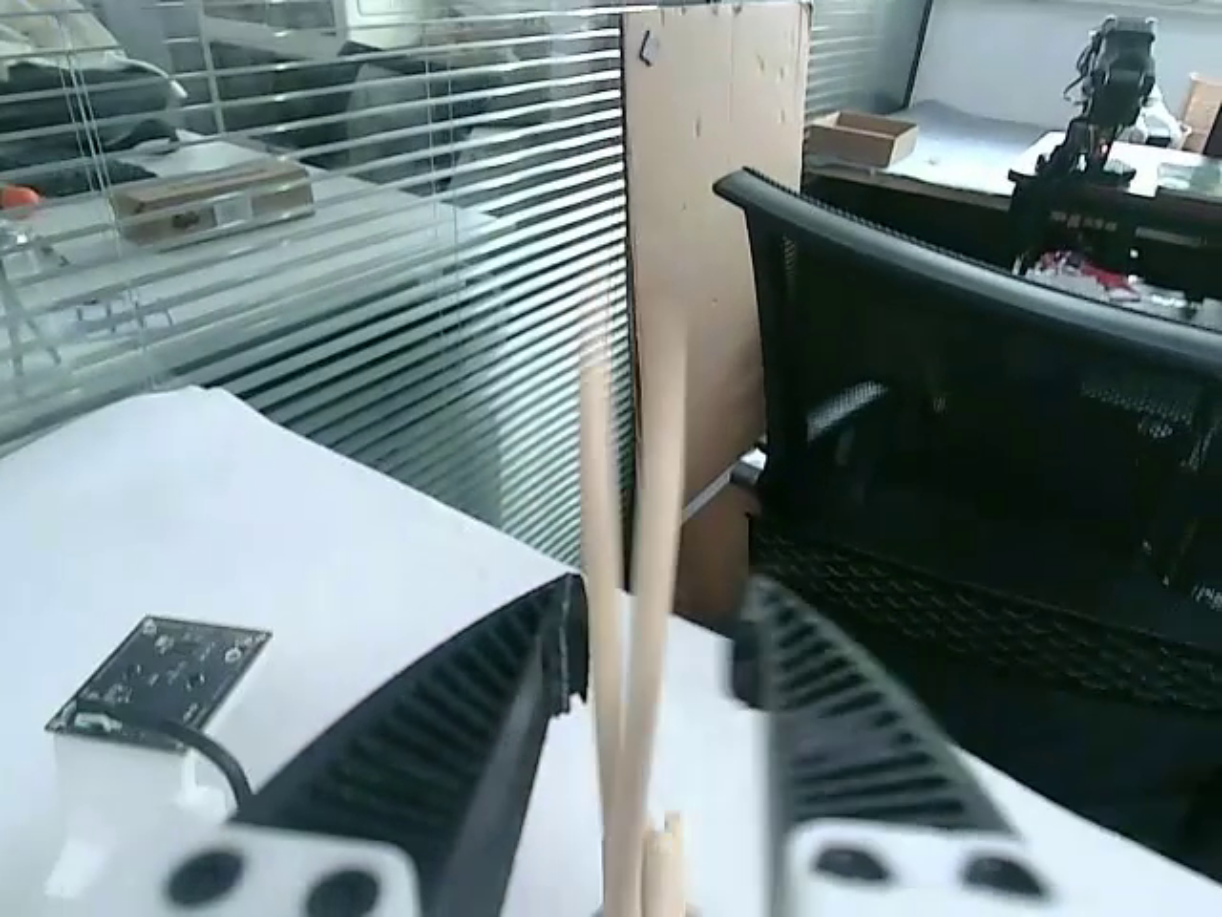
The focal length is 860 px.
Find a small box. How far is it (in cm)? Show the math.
Position in the image: (180, 209)
Endpoints: (118, 219), (310, 185)
Size in the image = sqrt((310 - 118)^2 + (219 - 185)^2) = 195 px
Actual size: about 17.0 cm
Distance = focal length * actual size / size in the image = 860 * 17.0 / 195 = 75.0 cm
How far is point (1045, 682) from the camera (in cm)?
66.5
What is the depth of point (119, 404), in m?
0.651
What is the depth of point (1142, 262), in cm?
120.6
